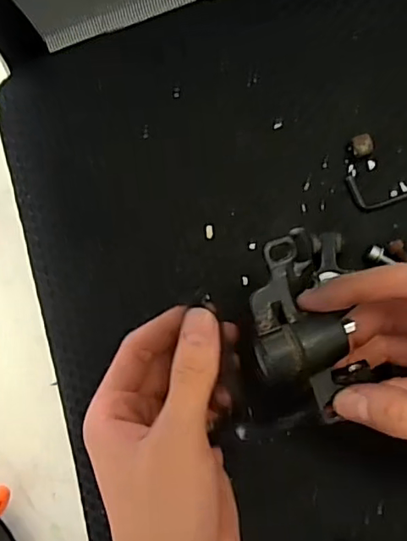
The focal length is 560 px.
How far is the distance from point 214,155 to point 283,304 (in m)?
0.14

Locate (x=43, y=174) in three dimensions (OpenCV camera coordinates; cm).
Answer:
(-10.6, -6.3, 36.9)

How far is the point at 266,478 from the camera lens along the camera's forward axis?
0.32m

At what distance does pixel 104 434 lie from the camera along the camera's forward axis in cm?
25.1

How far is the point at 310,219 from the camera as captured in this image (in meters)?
0.35

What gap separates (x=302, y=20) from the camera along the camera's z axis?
0.36 meters

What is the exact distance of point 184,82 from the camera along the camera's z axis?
1.186 ft

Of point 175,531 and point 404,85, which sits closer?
point 175,531

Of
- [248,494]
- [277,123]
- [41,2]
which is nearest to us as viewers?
[248,494]

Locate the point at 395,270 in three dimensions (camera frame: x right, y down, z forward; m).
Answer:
(0.082, 0.000, 0.245)

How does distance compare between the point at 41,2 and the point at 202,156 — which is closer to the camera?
the point at 202,156

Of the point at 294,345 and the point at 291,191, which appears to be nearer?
the point at 294,345

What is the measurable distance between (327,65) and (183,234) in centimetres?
13.7

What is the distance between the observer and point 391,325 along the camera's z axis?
0.900 feet

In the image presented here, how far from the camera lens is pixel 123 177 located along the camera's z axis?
0.36 metres

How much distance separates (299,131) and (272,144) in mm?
18

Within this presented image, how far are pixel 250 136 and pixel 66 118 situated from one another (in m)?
0.12

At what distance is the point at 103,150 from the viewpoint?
363mm

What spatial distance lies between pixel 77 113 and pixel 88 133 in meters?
0.02

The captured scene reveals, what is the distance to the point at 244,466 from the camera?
323 millimetres

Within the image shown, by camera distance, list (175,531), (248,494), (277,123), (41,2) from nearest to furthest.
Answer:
(175,531) < (248,494) < (277,123) < (41,2)

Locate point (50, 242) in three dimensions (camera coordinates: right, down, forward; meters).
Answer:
(-0.100, -0.018, 0.361)
